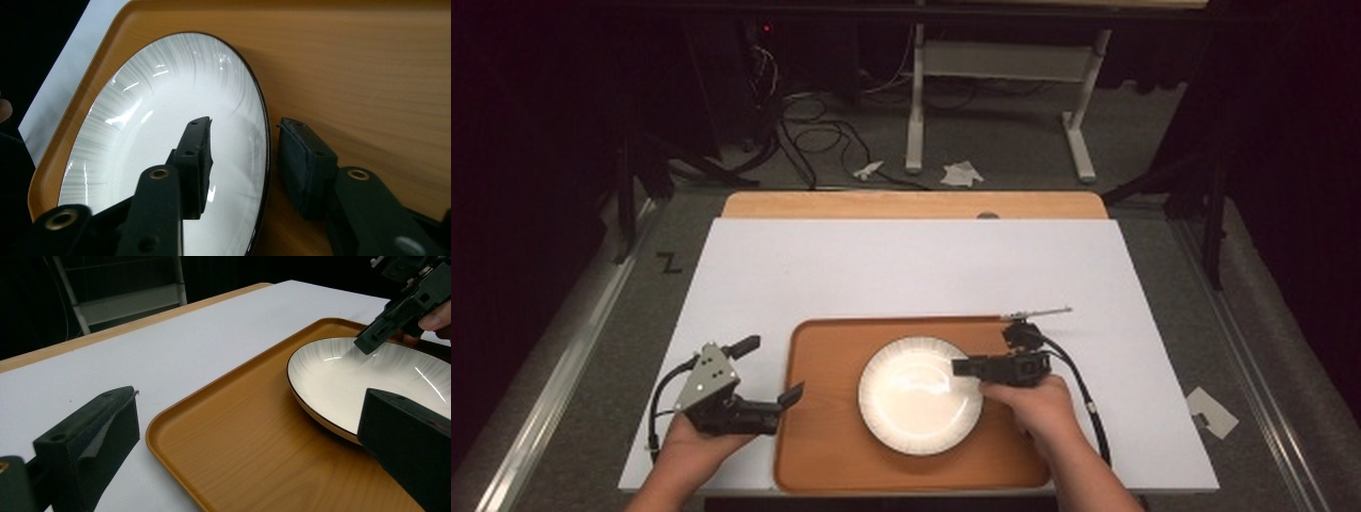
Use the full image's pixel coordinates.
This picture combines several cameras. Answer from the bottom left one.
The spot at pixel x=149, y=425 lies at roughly 9 inches from the camera.
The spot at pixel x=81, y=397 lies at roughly 11 inches from the camera.
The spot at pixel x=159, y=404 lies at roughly 10 inches from the camera.
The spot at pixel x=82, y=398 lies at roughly 11 inches from the camera.
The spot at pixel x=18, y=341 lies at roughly 53 inches from the camera.
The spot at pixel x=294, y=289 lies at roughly 24 inches from the camera.
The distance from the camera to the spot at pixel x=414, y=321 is 11 inches.
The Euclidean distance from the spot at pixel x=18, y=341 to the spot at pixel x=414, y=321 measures 71 inches.
